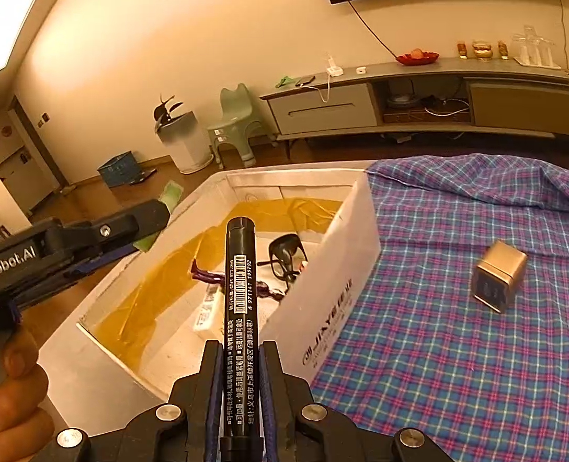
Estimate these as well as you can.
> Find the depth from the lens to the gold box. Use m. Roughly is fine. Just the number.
0.3
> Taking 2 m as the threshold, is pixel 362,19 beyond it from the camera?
no
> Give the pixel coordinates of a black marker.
239,310
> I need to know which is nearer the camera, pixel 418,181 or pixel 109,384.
pixel 109,384
